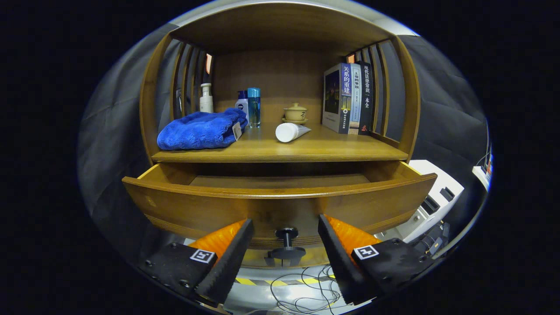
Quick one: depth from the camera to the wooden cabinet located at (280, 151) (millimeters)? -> Roughly 227 mm.
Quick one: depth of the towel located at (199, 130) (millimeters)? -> Roughly 209 mm.
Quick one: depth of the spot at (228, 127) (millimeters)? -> Roughly 239 mm.
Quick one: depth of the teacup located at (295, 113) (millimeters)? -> Roughly 430 mm.
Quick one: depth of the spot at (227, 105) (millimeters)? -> Roughly 485 mm.
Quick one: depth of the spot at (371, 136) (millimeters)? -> Roughly 364 mm.
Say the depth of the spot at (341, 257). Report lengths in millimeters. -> Roughly 68 mm.
